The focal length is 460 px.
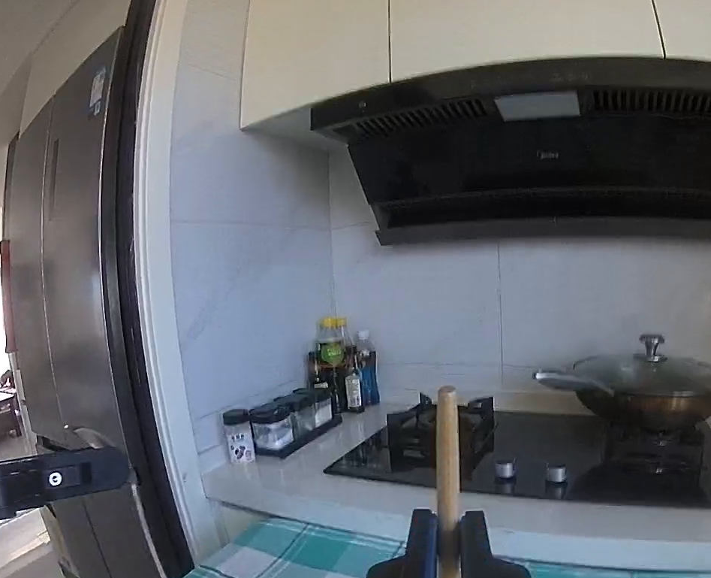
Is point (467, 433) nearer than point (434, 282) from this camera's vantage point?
Yes

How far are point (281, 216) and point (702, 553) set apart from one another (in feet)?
3.619

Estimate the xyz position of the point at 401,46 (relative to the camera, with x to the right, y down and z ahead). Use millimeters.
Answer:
(63, -475, 808)

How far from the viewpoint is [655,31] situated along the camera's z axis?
578mm

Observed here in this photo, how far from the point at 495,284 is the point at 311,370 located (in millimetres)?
520

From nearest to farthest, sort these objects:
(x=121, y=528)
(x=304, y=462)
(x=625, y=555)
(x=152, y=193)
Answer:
(x=625, y=555)
(x=152, y=193)
(x=304, y=462)
(x=121, y=528)

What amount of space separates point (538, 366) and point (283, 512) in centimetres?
69.7

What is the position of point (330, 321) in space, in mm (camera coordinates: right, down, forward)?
(-65, 84, 1223)

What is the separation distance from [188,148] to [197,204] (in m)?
0.119

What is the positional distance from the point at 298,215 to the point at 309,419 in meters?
0.521

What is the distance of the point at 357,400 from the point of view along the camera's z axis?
117.1 centimetres

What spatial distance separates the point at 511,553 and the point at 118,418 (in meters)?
0.834

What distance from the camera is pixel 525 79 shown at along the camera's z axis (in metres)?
0.711

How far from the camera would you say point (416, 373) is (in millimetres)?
1220

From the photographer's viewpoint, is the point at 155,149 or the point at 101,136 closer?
the point at 155,149

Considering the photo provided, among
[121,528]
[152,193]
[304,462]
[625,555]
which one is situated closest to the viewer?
[625,555]

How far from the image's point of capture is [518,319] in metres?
1.083

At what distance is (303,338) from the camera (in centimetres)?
119.4

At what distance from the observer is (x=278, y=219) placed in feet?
3.715

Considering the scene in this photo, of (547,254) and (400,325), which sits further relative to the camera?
(400,325)

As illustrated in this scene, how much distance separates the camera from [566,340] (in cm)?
102.2

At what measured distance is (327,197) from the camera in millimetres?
1325

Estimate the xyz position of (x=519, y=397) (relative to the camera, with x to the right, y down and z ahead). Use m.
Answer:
(0.408, 0.264, 1.077)
